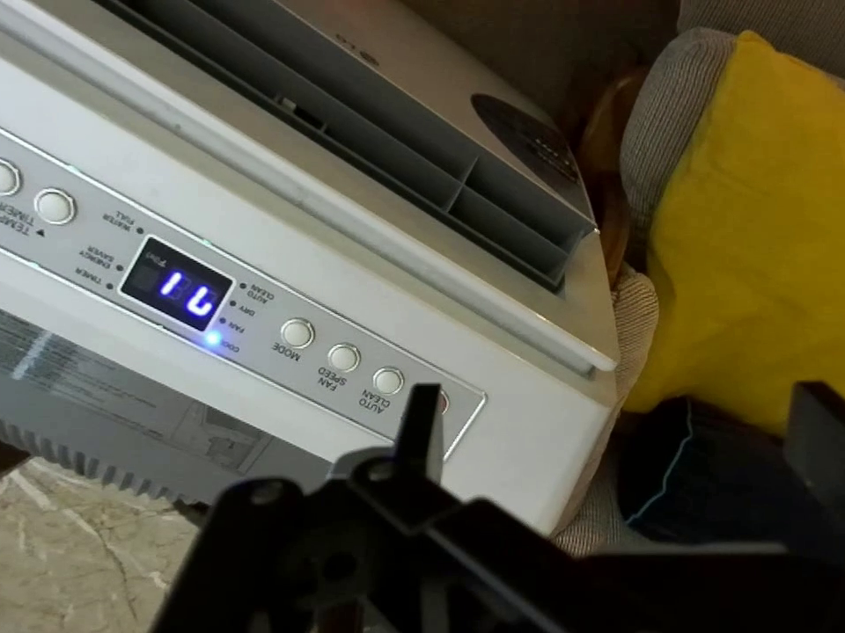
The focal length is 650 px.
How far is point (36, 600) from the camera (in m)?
0.737
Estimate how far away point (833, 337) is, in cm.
63.4
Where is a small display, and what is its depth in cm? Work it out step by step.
Location: (174, 284)
Edges: (162, 312), (191, 258)
Size in the image = sqrt((191 - 162)^2 + (312 - 258)^2) = 61 px
Physical size: about 2.9 cm
Distance from the camera = focal length * physical size / size in the image = 650 * 2.9 / 61 = 30.9 cm
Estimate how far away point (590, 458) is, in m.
0.379
